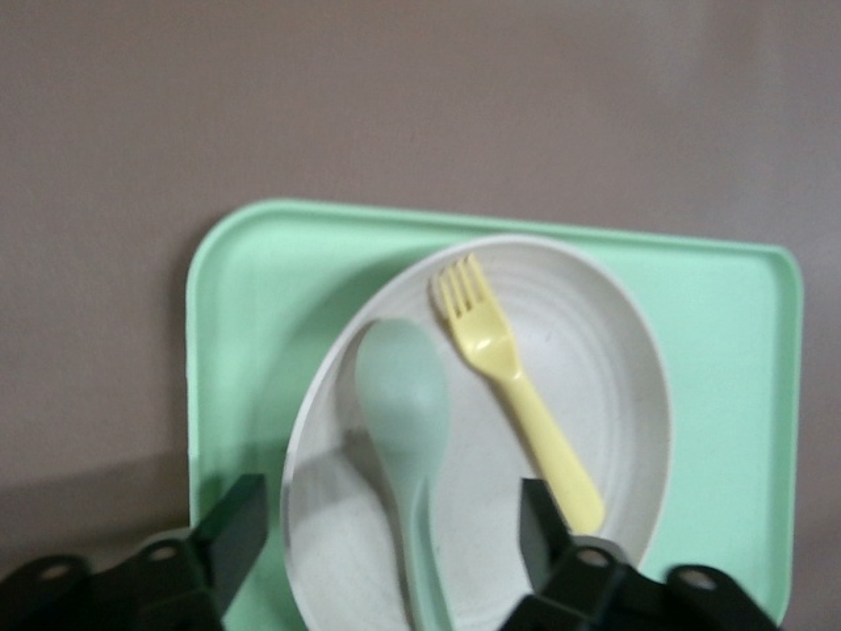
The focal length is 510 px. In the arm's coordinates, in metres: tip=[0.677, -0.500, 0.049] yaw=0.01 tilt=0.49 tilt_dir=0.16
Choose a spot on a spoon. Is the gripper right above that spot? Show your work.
Spoon: at (401, 381)
Where the gripper would land: (354, 482)
Gap right in the image ≈ 0.014 m
Gap up in the image ≈ 0.039 m
Image right, in the arm's axes = (cos(yaw), sin(yaw)) = (cos(0.01), sin(0.01)) = (1.000, 0.010)
Image up, in the arm's axes = (-sin(yaw), cos(yaw)) = (-0.010, 1.000)
Move = gap right * image right + gap up * image up = 0.014 * (1.000, 0.010) + 0.039 * (-0.010, 1.000) = (0.014, 0.039) m
Goal = tip + move = (0.677, -0.500) + (0.014, 0.039) = (0.691, -0.461) m
Length of the move = sqrt(0.014^2 + 0.039^2) = 0.041 m
Lined up (within 0.02 m)? 0.041 >= 0.02, so no
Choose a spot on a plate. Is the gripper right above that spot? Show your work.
Plate: at (585, 341)
Where the gripper would land: (354, 482)
Gap right in the image ≈ 0.117 m
Gap up in the image ≈ 0.050 m
Image right, in the arm's axes = (cos(yaw), sin(yaw)) = (cos(0.01), sin(0.01)) = (1.000, 0.010)
Image up, in the arm's axes = (-sin(yaw), cos(yaw)) = (-0.010, 1.000)
Move = gap right * image right + gap up * image up = 0.117 * (1.000, 0.010) + 0.050 * (-0.010, 1.000) = (0.117, 0.051) m
Goal = tip + move = (0.677, -0.500) + (0.117, 0.051) = (0.794, -0.449) m
Length of the move = sqrt(0.117^2 + 0.051^2) = 0.128 m
Lined up (within 0.02 m)? 0.128 >= 0.02, so no
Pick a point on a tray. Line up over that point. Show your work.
Tray: at (284, 270)
Where the gripper would land: (354, 482)
Gap right in the image ≈ -0.023 m
Gap up in the image ≈ 0.081 m
Image right, in the arm's axes = (cos(yaw), sin(yaw)) = (cos(0.01), sin(0.01)) = (1.000, 0.010)
Image up, in the arm's axes = (-sin(yaw), cos(yaw)) = (-0.010, 1.000)
Move = gap right * image right + gap up * image up = -0.023 * (1.000, 0.010) + 0.081 * (-0.010, 1.000) = (-0.024, 0.081) m
Goal = tip + move = (0.677, -0.500) + (-0.024, 0.081) = (0.653, -0.419) m
Length of the move = sqrt((-0.024)^2 + 0.081^2) = 0.084 m
Lined up before the move (within 0.02 m)? 0.084 >= 0.02, so no
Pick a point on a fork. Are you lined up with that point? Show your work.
Fork: at (477, 321)
Where the gripper would land: (354, 482)
Gap right in the image ≈ 0.054 m
Gap up in the image ≈ 0.060 m
Image right, in the arm's axes = (cos(yaw), sin(yaw)) = (cos(0.01), sin(0.01)) = (1.000, 0.010)
Image up, in the arm's axes = (-sin(yaw), cos(yaw)) = (-0.010, 1.000)
Move = gap right * image right + gap up * image up = 0.054 * (1.000, 0.010) + 0.060 * (-0.010, 1.000) = (0.053, 0.061) m
Goal = tip + move = (0.677, -0.500) + (0.053, 0.061) = (0.730, -0.439) m
Length of the move = sqrt(0.053^2 + 0.061^2) = 0.081 m
Lined up (within 0.02 m)? 0.081 >= 0.02, so no
